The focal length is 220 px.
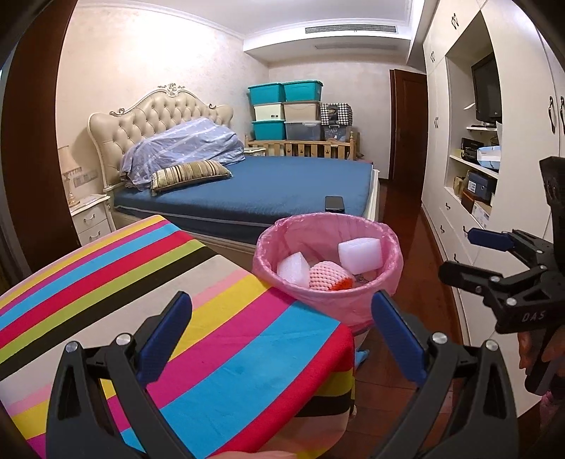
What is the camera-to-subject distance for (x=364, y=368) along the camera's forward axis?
804 mm

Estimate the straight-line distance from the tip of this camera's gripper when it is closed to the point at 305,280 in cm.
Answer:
24.6

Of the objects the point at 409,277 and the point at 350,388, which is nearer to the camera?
the point at 350,388

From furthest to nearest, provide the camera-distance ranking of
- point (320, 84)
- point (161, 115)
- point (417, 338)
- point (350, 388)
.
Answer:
point (320, 84) → point (161, 115) → point (350, 388) → point (417, 338)

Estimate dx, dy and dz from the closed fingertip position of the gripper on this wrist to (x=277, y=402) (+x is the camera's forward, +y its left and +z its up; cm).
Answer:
(2.2, 0.4, -11.9)

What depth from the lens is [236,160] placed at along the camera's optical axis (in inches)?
86.66

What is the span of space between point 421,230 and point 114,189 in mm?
3115

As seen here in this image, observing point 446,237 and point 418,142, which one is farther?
point 418,142

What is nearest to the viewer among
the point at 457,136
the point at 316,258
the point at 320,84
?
the point at 316,258

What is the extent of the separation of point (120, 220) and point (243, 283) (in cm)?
181.1

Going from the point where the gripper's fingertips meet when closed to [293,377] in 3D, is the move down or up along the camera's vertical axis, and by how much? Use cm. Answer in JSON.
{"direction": "down", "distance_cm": 10.6}

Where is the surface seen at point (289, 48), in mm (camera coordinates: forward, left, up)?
(2817, -133, 3205)

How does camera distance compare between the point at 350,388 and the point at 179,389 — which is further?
the point at 350,388

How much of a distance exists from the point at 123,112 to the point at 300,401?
2387 millimetres

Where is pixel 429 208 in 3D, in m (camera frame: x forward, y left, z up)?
(2.087, -1.692, 0.269)

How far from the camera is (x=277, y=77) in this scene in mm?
3641

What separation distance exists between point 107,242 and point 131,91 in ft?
6.858

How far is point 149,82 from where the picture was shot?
1611 millimetres

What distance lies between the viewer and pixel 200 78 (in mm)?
2238

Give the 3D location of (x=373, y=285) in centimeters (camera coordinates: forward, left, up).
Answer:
(25.9, -11.9, -6.9)

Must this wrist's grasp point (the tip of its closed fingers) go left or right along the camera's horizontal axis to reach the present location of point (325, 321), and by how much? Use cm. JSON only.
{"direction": "right", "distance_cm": 5.2}

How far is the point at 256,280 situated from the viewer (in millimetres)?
312

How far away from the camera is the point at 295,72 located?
3456 mm

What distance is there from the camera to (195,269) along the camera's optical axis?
33.5cm

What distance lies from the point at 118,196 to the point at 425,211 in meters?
3.273

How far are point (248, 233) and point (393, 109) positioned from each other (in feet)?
11.645

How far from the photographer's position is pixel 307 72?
3.360 m
